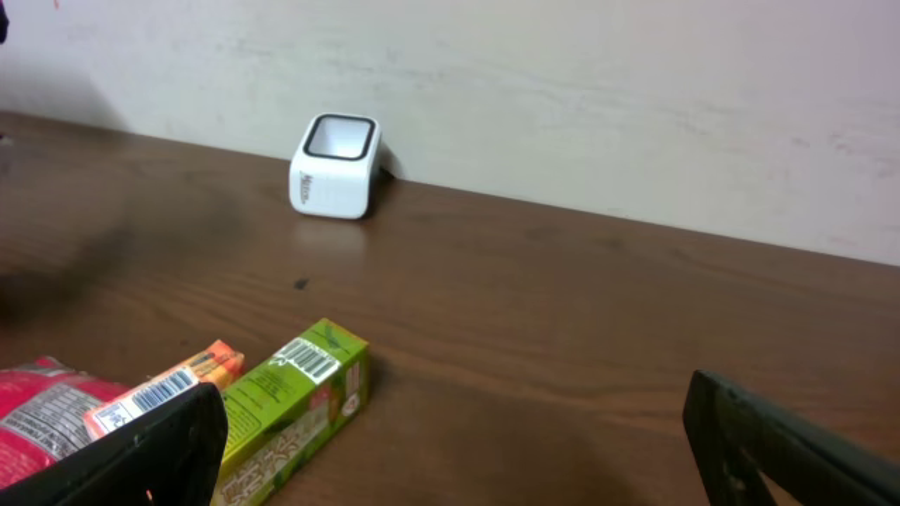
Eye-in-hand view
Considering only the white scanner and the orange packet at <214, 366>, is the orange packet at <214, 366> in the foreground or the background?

The foreground.

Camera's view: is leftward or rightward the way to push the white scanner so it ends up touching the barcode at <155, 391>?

Leftward.

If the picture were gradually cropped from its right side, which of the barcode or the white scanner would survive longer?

The barcode.

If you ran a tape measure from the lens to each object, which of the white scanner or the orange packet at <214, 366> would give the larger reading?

The white scanner.

